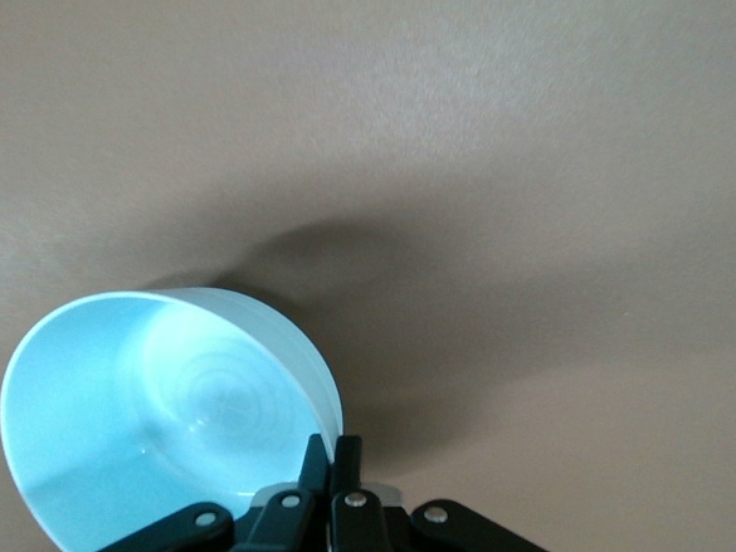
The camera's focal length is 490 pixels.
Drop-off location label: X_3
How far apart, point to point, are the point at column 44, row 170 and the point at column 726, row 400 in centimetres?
29.2 cm

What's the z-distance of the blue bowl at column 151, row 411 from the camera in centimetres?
20.1 cm

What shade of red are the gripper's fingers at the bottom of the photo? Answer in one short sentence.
The gripper's fingers aren't red; they are black.

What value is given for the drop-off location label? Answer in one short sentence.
The drop-off location label is X_3.

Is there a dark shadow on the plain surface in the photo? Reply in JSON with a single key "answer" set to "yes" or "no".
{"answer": "yes"}

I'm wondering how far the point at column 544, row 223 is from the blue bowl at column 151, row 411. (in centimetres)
17.6 cm

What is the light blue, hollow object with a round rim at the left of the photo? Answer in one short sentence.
It is a light blue cup.

